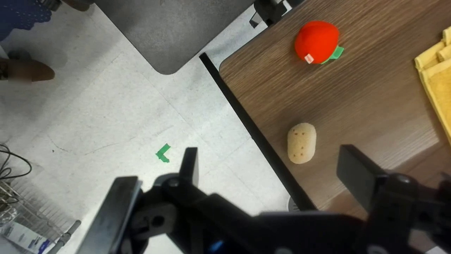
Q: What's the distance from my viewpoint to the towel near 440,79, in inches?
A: 14.2
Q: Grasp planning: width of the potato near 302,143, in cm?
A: 3.8
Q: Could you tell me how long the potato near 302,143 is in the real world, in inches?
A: 2.3
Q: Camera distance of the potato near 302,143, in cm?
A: 35.3
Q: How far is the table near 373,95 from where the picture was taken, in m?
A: 0.373
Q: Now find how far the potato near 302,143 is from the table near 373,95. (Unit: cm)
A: 13.0
